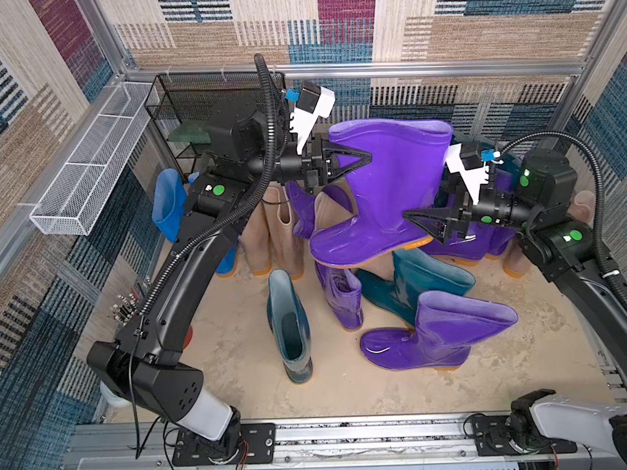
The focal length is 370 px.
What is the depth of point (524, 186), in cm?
51.2
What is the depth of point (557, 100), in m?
1.066
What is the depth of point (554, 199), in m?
0.487
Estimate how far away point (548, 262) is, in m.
0.494
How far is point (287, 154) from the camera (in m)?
0.526
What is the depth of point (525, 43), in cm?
93.0
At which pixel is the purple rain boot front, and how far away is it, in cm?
(459, 317), 64.2 cm
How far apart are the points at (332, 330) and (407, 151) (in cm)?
55.5
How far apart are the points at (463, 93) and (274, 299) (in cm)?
77.3
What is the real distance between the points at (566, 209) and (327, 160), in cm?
34.0
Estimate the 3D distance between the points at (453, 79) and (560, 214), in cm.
62.6
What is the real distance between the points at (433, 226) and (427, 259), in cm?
15.8
